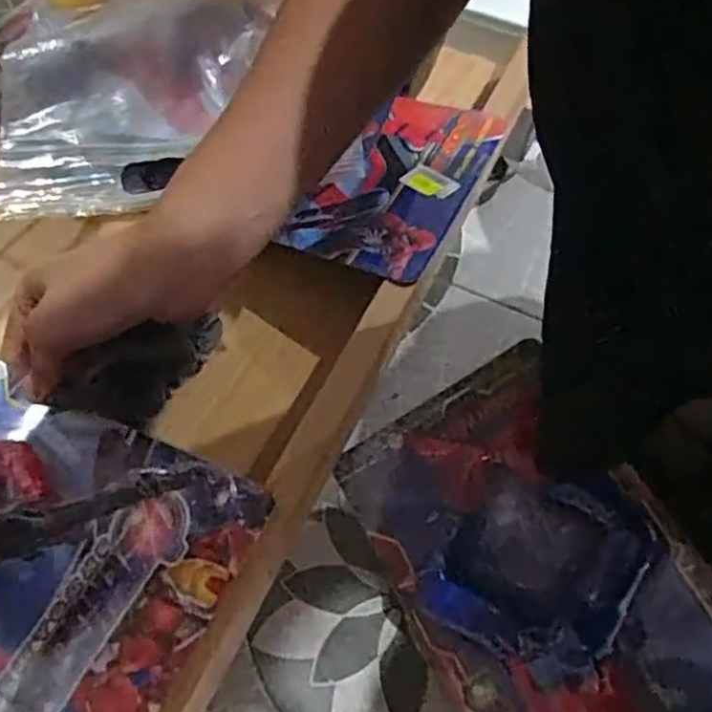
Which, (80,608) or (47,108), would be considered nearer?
(80,608)

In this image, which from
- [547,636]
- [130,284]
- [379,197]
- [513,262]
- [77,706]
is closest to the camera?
[77,706]

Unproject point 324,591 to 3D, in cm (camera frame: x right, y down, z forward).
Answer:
(-2.1, 14.2, 46.6)

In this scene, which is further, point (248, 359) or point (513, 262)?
point (513, 262)

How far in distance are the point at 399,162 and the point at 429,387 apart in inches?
6.70

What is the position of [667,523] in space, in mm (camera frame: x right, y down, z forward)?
(165, 86, 414)

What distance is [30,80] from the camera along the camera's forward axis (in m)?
0.418

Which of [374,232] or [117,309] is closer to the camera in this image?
[117,309]

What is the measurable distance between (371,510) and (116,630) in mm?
195

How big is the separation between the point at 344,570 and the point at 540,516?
0.128 metres

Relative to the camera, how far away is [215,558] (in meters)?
0.313

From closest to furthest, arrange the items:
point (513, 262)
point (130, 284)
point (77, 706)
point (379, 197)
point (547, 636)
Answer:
point (77, 706)
point (130, 284)
point (547, 636)
point (379, 197)
point (513, 262)

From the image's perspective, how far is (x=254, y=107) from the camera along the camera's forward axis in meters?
0.319

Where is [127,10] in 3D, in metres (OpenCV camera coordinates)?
(-0.147, -0.223, 0.427)

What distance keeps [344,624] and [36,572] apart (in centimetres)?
20.0

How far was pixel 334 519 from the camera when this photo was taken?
0.478m

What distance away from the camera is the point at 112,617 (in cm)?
30.2

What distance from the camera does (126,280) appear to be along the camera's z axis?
12.40 inches

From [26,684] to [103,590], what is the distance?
0.139 feet

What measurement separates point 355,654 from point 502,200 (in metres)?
0.426

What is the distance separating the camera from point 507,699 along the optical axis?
0.428m

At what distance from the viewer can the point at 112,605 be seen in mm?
306

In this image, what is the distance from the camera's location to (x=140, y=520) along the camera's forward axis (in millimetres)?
327
